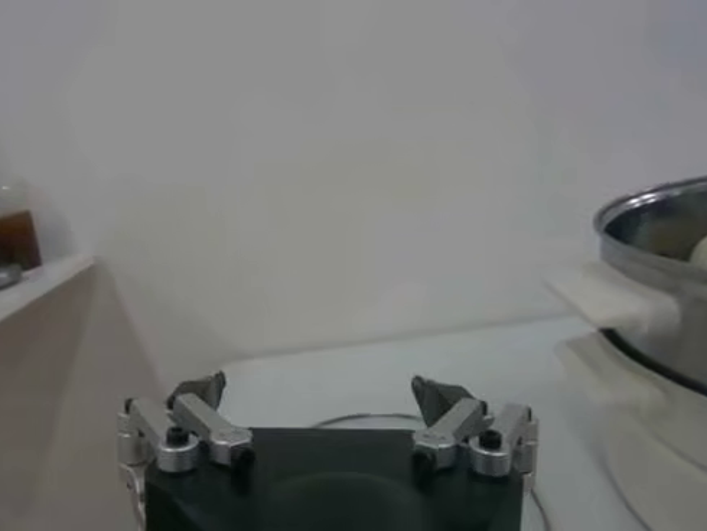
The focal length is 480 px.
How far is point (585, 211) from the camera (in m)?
0.634
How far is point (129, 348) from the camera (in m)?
0.759
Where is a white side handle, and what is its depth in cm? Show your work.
Position in the image: (615, 303)
Edge pixels: (555, 272), (671, 330)
Span in pixels = √((671 − 555)² + (330 − 272)²) = 130 px
Real span ≈ 8.2 cm
Depth = focal length × real span ÷ span in pixels = 480 × 8.2 ÷ 130 = 30.3 cm
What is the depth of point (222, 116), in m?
0.649
